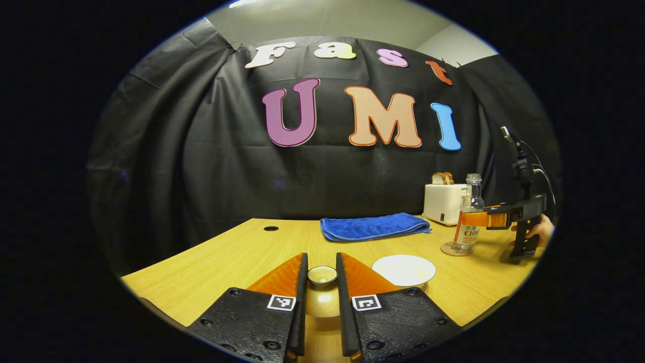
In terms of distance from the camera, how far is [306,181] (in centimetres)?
63.9

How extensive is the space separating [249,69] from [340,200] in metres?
0.883

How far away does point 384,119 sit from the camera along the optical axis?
0.594m

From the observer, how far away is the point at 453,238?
12.37 inches

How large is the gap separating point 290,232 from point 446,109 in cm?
97.3

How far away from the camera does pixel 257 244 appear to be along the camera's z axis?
14.19 inches

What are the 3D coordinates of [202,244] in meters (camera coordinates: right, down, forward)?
(-0.298, 0.172, 0.298)

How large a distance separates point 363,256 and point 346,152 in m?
0.442

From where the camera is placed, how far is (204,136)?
0.471 m

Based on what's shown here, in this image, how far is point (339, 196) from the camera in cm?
63.5

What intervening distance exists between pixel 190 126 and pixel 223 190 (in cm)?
32.6

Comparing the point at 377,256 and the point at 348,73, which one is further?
the point at 348,73

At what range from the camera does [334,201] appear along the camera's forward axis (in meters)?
0.639

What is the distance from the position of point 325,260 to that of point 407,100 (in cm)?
78.9

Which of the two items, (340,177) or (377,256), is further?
(340,177)

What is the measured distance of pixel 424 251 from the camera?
0.918ft

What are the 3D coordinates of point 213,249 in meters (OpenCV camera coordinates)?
(-0.249, 0.173, 0.282)

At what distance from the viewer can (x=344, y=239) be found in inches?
15.65

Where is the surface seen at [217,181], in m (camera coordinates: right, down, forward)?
(-0.405, -0.012, 0.539)

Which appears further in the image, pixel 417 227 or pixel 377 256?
pixel 417 227

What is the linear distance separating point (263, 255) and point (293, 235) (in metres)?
0.164

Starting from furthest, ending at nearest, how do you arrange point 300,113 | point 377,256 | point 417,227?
point 300,113 → point 417,227 → point 377,256

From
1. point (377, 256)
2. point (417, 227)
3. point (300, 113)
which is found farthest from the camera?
point (300, 113)
